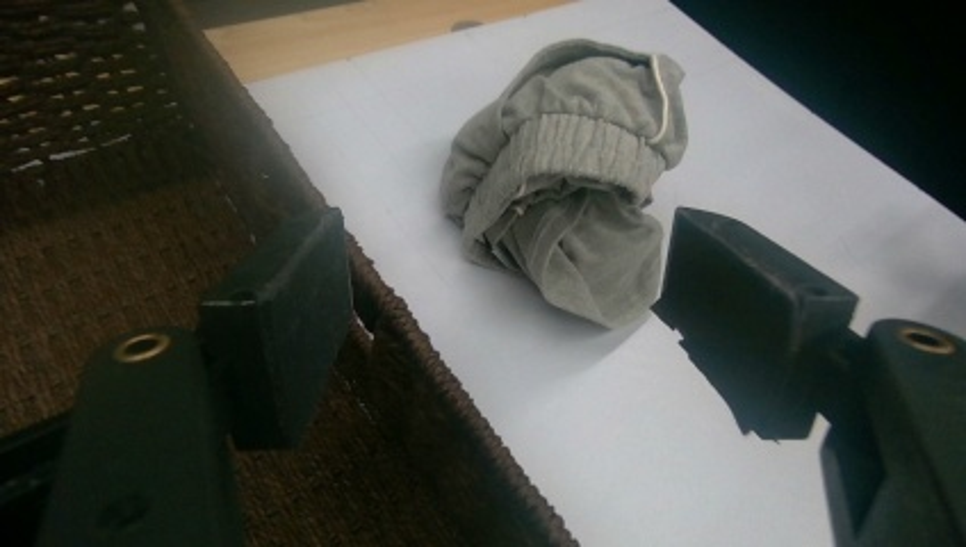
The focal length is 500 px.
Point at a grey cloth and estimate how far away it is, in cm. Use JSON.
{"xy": [561, 153], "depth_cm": 24.2}
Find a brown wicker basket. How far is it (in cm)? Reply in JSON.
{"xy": [151, 176], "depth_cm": 29.5}
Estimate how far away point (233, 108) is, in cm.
20.3
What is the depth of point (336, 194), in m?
0.33
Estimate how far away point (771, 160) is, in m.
0.45
